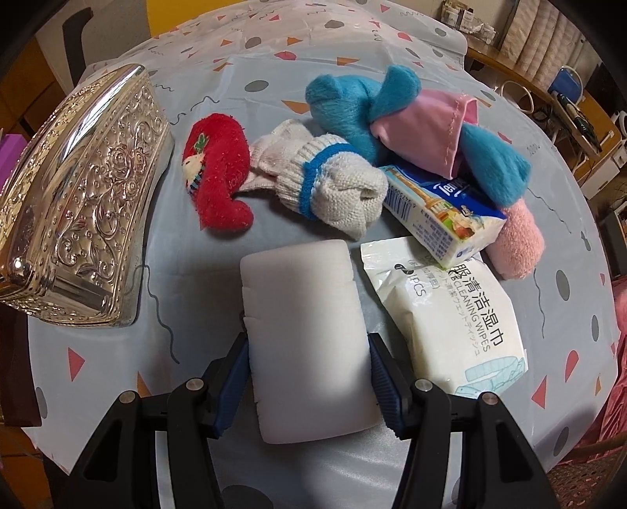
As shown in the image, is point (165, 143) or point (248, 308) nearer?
point (248, 308)

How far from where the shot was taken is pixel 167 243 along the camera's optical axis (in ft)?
0.459

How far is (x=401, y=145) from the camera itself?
119mm

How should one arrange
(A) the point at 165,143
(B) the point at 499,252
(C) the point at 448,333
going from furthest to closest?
1. (A) the point at 165,143
2. (B) the point at 499,252
3. (C) the point at 448,333

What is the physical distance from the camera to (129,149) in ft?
0.340

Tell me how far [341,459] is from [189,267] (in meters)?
0.142

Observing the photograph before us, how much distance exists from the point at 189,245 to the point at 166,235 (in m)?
0.021

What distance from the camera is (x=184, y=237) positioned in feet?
0.466

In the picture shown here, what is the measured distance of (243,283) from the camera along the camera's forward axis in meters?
0.115

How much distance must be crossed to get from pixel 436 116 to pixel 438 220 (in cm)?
5.6

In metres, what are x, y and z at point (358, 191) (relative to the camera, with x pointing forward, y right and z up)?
(0.102, 0.023, 0.037)

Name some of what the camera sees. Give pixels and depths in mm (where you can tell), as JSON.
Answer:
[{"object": "tissue pack", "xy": [439, 212], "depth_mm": 107}, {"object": "silver embossed box", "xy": [78, 200]}, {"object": "white sponge block", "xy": [305, 336], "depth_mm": 104}]

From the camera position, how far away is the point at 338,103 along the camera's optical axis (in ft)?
0.389

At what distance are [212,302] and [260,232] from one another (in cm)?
5.1

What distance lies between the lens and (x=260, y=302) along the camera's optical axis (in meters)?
0.111

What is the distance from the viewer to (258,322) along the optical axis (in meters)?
0.109

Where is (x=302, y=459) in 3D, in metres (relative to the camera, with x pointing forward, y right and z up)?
(0.100, -0.003, -0.099)

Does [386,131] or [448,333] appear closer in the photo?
[448,333]
